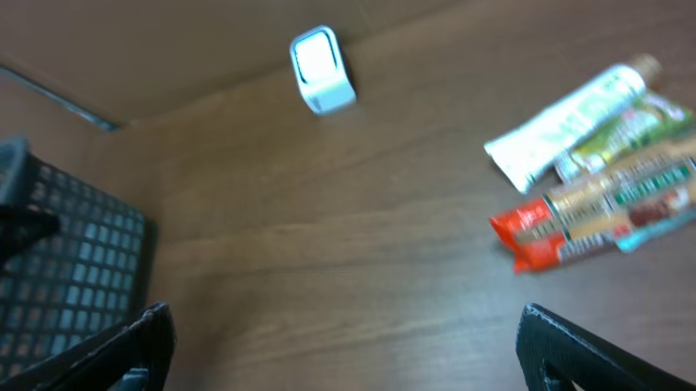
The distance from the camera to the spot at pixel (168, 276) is 0.69 metres.
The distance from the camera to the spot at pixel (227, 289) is 0.61 metres.
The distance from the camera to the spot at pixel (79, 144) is 1.03 metres.
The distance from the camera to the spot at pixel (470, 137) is 0.52 metres.
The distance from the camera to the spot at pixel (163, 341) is 0.09 metres.
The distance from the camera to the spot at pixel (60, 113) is 1.00 metres.
